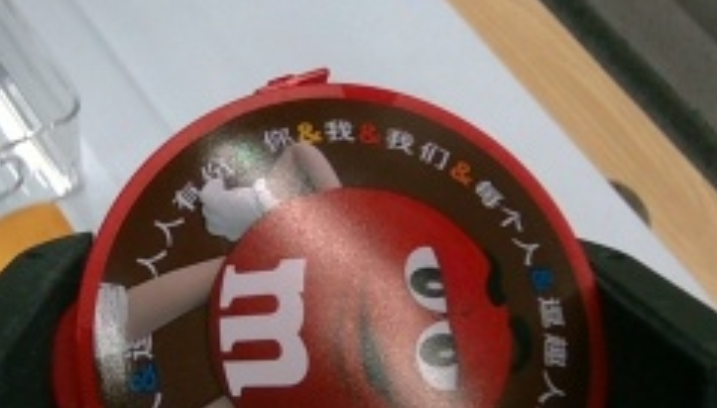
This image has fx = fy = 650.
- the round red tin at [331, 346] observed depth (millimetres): 75
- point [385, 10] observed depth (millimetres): 455
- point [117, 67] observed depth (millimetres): 369
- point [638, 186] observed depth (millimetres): 487
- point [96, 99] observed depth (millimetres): 356
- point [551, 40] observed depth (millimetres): 521
